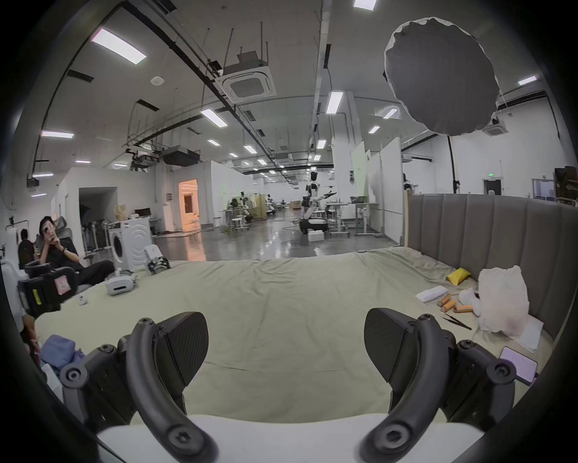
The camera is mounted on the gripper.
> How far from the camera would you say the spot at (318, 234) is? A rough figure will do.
It's 3.5 metres away.
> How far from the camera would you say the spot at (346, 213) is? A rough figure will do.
It's 5.0 metres away.
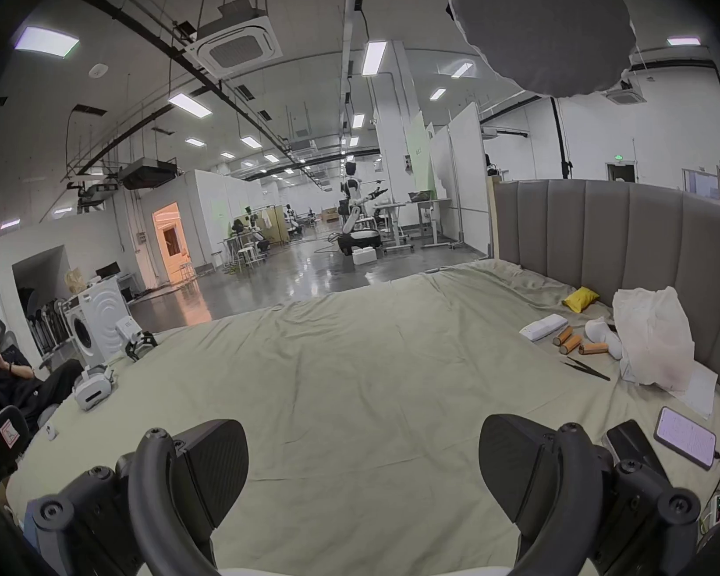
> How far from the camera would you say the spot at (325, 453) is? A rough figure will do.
It's 0.3 metres away.
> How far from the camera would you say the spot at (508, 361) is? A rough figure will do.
It's 0.4 metres away.
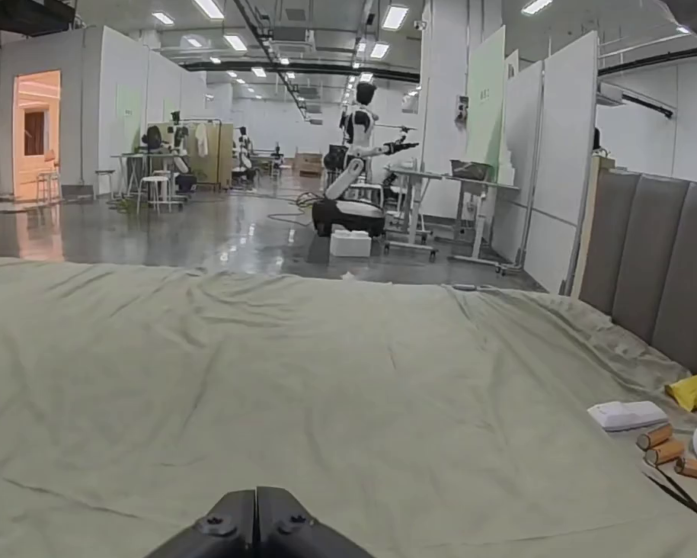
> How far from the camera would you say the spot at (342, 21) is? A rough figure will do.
It's 6.8 metres away.
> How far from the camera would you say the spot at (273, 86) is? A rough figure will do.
It's 6.7 metres away.
